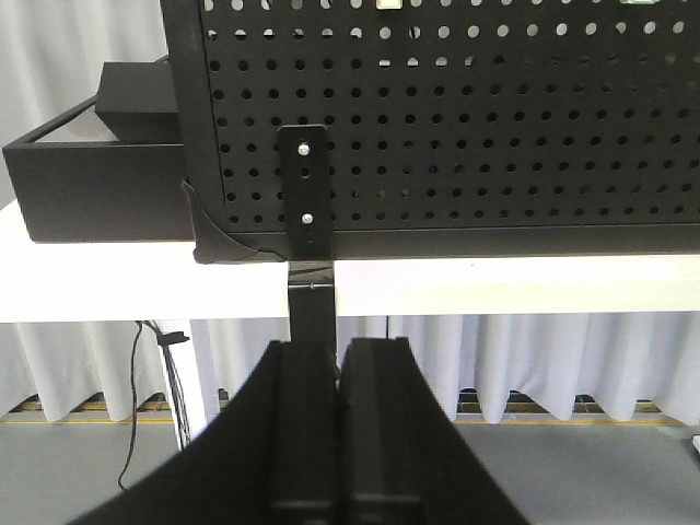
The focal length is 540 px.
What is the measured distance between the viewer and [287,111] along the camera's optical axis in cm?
32.1

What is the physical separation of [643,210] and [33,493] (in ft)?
4.387

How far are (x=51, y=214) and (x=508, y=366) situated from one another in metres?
1.126

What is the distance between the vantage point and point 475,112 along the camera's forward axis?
12.61 inches

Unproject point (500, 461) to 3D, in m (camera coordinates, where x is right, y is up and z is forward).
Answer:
(0.377, -0.512, 1.266)

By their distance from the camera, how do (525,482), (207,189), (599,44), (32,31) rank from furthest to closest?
(525,482) > (32,31) > (207,189) > (599,44)

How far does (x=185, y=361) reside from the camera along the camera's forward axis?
71.7cm

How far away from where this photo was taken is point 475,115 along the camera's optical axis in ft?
1.053

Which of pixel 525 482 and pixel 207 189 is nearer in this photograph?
pixel 207 189

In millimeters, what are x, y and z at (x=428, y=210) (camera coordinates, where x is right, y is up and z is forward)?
(59, 20, 351)

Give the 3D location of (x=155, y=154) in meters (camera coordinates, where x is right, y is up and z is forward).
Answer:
(-0.123, 0.058, 0.365)

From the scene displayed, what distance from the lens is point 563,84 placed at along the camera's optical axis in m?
0.313

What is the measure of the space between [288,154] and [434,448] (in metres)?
0.269

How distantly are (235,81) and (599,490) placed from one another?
125.5 centimetres

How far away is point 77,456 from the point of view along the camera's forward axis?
1.285 meters

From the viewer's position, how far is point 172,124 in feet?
1.222

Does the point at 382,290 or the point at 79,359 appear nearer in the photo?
the point at 382,290

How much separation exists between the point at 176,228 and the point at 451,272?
0.198m

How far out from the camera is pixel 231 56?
0.306 m

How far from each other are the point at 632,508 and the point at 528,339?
39.7 centimetres

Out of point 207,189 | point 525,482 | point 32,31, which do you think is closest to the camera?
point 207,189

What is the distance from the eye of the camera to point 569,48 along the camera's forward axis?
30.3cm

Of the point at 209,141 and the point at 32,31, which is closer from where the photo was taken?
the point at 209,141
